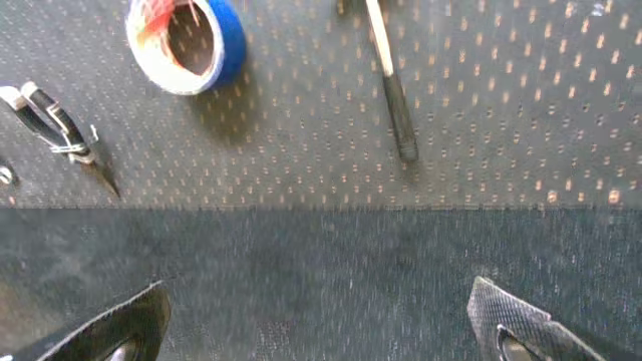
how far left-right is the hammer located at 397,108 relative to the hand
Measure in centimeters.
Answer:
right 7.0 centimeters
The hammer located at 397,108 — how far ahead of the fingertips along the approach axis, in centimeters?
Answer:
23.9 centimeters
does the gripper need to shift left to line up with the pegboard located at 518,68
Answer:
no
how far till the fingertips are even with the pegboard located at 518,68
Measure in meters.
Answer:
0.220 meters
